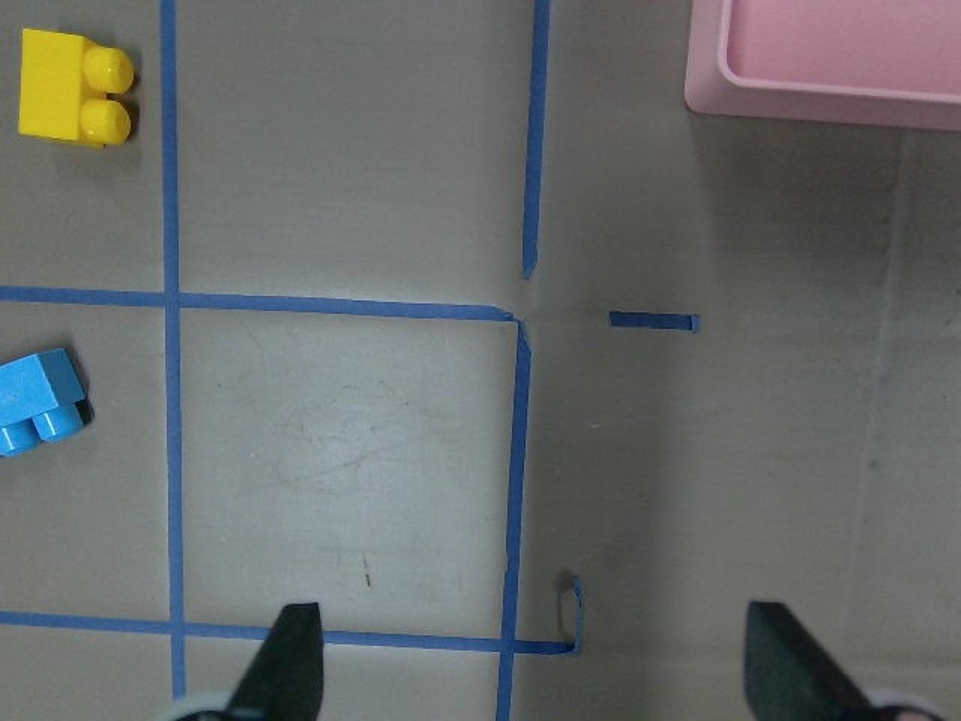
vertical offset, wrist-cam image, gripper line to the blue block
up: 0.7 cm
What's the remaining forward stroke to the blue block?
around 29.2 cm
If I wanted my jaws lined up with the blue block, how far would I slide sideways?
left: 30.3 cm
